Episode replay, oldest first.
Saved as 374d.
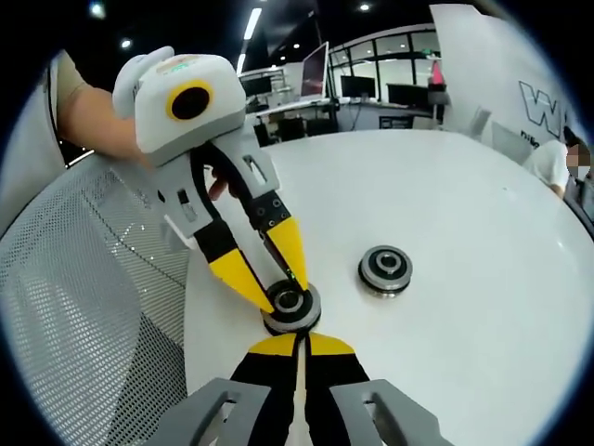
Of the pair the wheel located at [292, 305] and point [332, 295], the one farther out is point [332, 295].
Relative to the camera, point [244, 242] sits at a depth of 210 mm.
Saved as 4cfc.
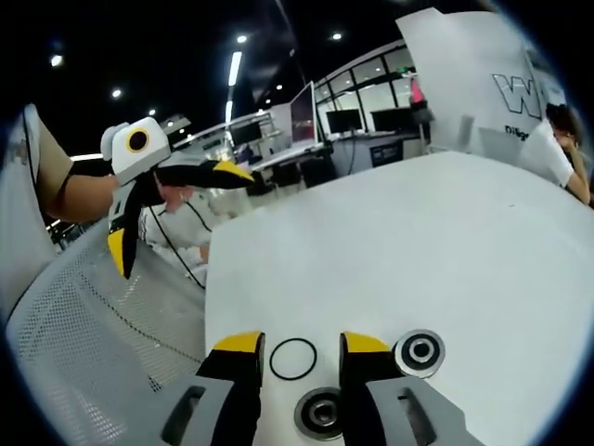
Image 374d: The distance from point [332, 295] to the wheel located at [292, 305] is 39 mm.
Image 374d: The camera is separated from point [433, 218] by 201 mm.
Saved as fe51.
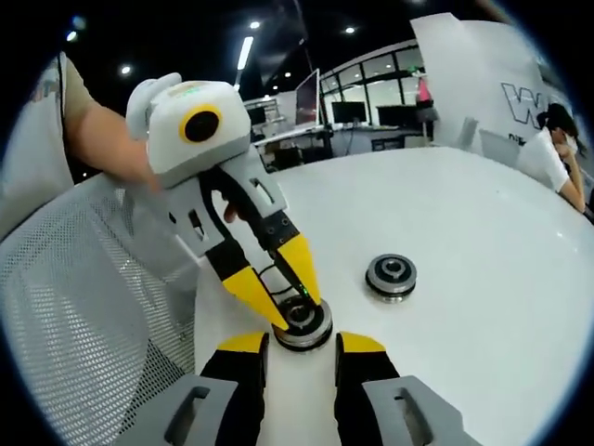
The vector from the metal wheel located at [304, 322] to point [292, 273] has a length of 33 mm.
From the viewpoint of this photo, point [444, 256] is 165 mm away.
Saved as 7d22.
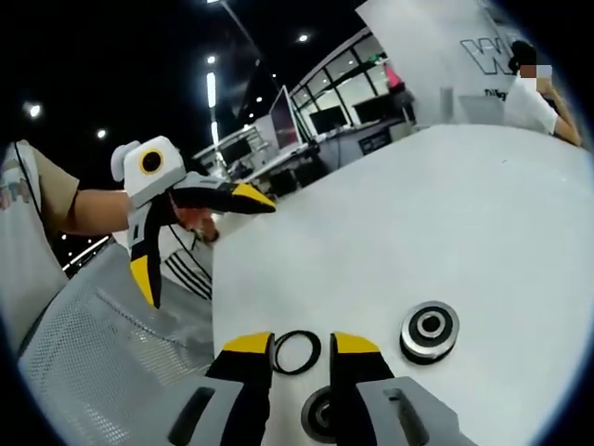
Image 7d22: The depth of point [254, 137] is 4432 mm.
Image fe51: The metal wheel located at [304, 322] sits 118 mm from the camera.
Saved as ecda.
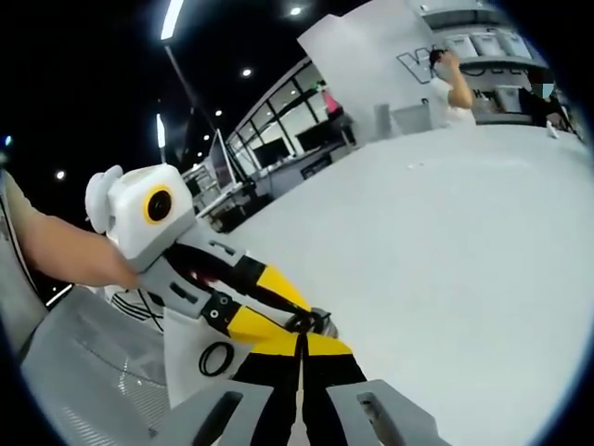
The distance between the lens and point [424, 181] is 294 mm.
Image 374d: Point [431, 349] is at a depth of 98 mm.
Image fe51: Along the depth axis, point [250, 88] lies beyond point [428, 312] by 3476 mm.
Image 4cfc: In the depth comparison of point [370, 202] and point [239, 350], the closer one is point [239, 350].
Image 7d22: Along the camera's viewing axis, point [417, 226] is 213 mm out.
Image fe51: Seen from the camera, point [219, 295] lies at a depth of 177 mm.
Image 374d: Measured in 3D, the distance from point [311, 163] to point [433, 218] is 251 mm.
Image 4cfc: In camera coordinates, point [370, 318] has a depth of 168 mm.
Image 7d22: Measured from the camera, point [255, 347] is 87 mm away.
